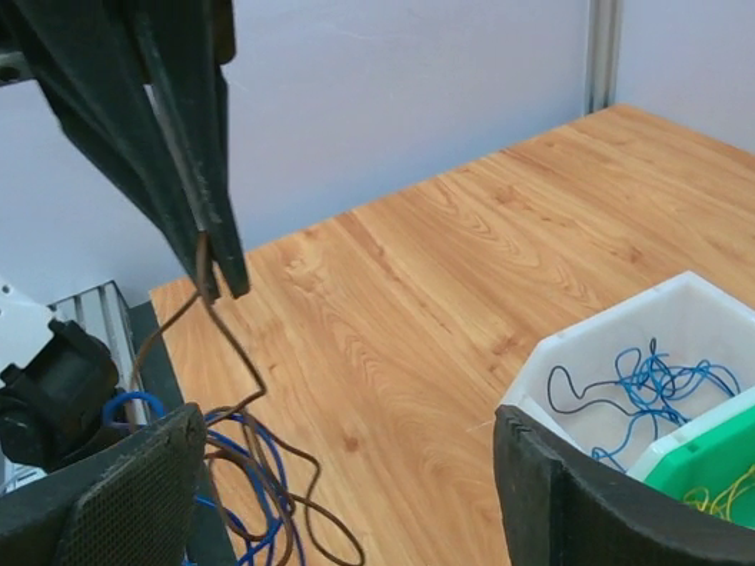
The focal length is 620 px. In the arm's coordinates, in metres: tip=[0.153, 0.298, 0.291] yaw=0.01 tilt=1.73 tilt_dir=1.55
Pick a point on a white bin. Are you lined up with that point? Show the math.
White bin: pixel (702, 325)
Spot straight below the gripper: below the picture
Error right in the picture ≈ 0.227 m
Error up in the picture ≈ 0.263 m
Picture right, in the arm's axes = (cos(yaw), sin(yaw)) = (cos(0.01), sin(0.01)) = (1.000, 0.010)
Picture up, in the arm's axes = (-sin(yaw), cos(yaw)) = (-0.010, 1.000)
Move = error right × picture right + error up × picture up = 0.227 × (1.000, 0.010) + 0.263 × (-0.010, 1.000) = (0.224, 0.265) m
Goal = tip + move = (0.153, 0.298) + (0.224, 0.265) = (0.377, 0.563) m
Distance to move = √(0.224² + 0.265²) = 0.347 m
Lined up (within 0.02 m)? 0.347 ≥ 0.02, so no
